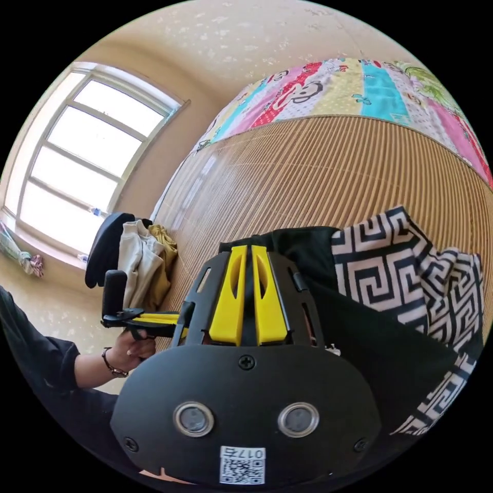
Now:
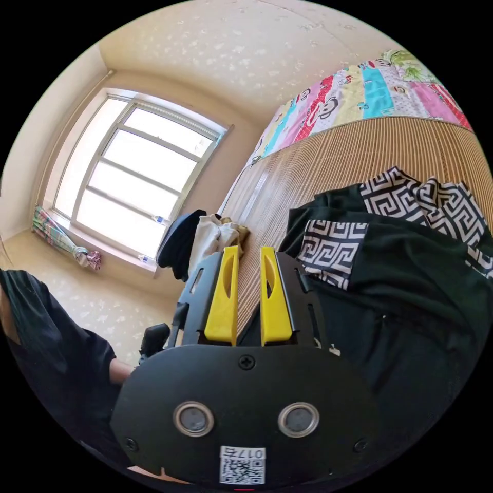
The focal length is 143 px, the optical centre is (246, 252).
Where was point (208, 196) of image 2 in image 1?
[149, 183]
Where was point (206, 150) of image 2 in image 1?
[154, 127]
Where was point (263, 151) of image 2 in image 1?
[214, 134]
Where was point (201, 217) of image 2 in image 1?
[125, 225]
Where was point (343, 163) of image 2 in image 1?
[317, 178]
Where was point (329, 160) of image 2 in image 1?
[294, 166]
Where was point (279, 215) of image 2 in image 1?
[213, 240]
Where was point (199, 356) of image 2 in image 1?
on the gripper
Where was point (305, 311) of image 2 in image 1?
on the gripper
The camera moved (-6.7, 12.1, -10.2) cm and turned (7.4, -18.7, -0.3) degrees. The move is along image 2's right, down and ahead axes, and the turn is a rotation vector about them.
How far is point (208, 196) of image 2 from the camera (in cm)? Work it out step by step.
In image 1: (149, 183)
Lens distortion: too large to triangulate
Depth by eye: about 141.9 cm
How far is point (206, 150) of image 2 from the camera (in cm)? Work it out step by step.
In image 1: (154, 127)
Lens distortion: too large to triangulate
Depth by eye: about 145.9 cm
